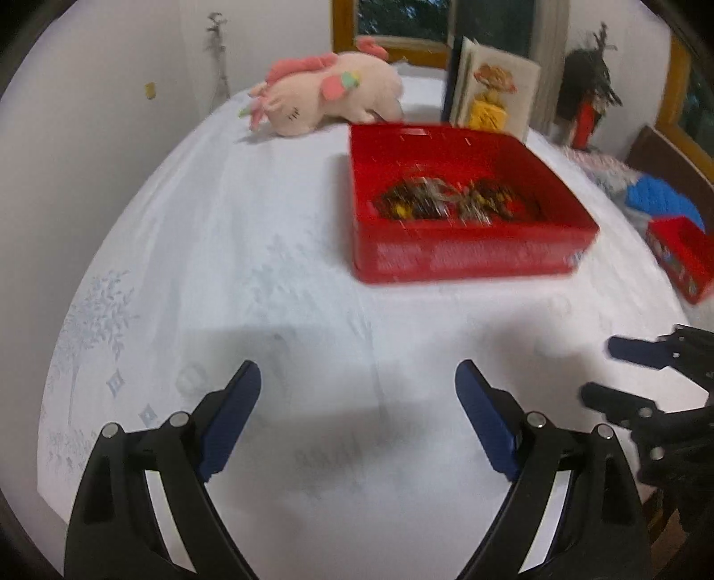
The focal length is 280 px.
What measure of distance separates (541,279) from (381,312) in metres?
0.174

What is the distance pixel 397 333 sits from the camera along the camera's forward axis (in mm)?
210

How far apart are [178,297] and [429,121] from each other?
22.64 inches

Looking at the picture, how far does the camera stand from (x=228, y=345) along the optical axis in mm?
207

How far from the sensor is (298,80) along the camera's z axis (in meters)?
0.356

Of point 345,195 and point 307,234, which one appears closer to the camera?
point 307,234

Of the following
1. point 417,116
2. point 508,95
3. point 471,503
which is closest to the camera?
point 471,503

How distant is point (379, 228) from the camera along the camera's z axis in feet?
0.612

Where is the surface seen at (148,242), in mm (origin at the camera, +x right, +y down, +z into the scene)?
(-294, -72, 298)

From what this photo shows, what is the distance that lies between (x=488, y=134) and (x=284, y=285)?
35.4cm

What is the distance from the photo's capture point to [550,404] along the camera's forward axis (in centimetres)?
16.4

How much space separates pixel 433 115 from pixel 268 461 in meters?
0.699

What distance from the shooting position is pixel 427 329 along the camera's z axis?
0.694ft

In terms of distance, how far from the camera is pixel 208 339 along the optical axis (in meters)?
0.210

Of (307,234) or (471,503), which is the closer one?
(471,503)

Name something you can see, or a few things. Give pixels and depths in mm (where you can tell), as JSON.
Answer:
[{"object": "red tray", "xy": [469, 259], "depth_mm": 214}, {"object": "blue cloth", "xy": [661, 201]}, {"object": "pink plush unicorn", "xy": [330, 94], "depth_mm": 366}, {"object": "small red box", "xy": [683, 259]}, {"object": "upright open book", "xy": [491, 98], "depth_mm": 372}]

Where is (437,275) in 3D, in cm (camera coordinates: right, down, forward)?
(6.8, -1.6, 22.9)

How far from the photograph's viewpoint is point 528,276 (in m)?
0.235
